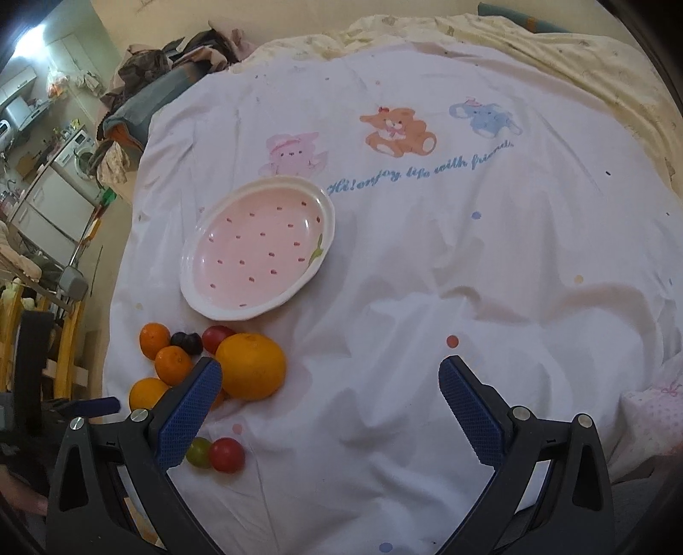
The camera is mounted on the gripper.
In this image, the depth of the green plum at (199, 451) is roughly 17.1 cm.
Between point (541, 265) and point (170, 124), the one more in the foreground is point (541, 265).
Comparing how far the oval pink strawberry-patterned dish at (205, 308) and point (442, 94) are from the camera, the farther is point (442, 94).
From the viewpoint of this photo, point (311, 63) is 57.1 cm away.
In terms of distance to the camera, between point (246, 436) and point (393, 199) the larger belongs to point (393, 199).
In this image, the depth of point (265, 357) is roughly 20.1 cm.
